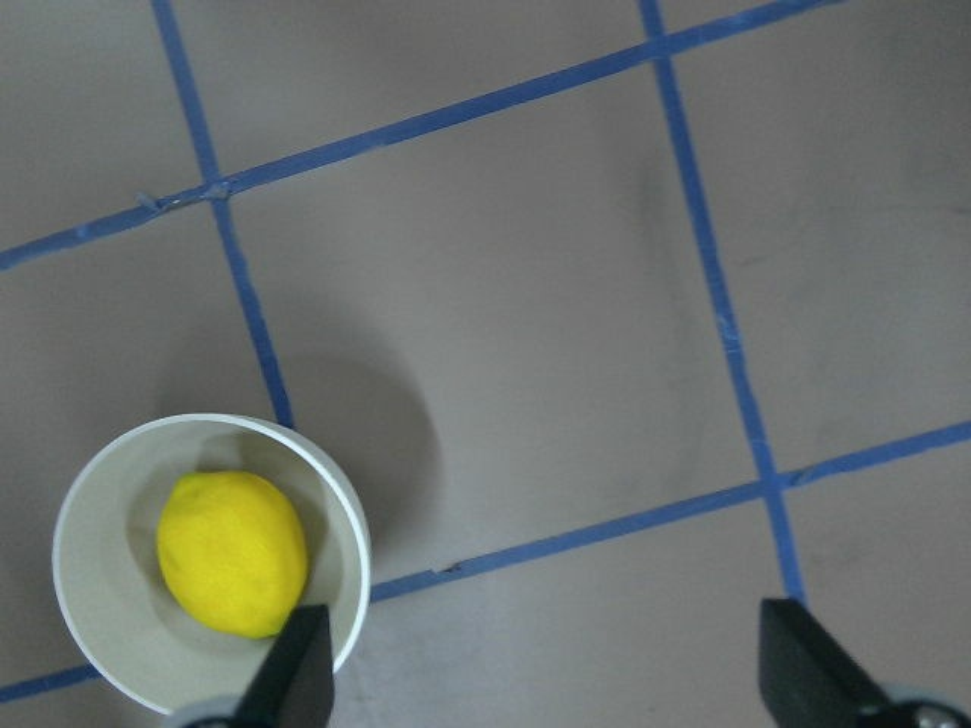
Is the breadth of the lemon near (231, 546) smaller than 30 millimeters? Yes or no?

no

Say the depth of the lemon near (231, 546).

The z-distance from the camera to the lemon near (231, 546) is 352 millimeters.

